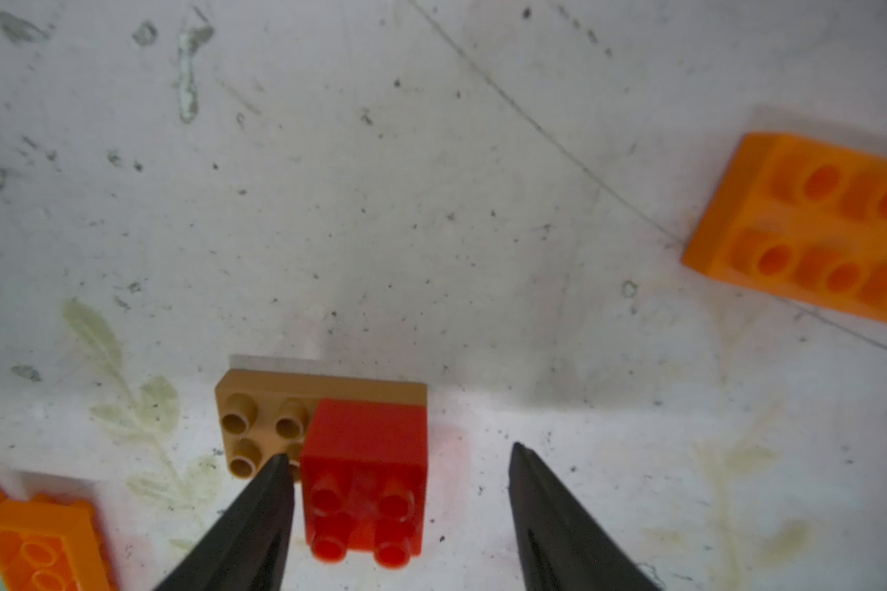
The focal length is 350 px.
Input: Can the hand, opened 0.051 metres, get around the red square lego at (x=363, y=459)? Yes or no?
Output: Yes.
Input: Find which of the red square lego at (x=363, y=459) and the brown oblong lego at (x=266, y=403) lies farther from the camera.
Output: brown oblong lego
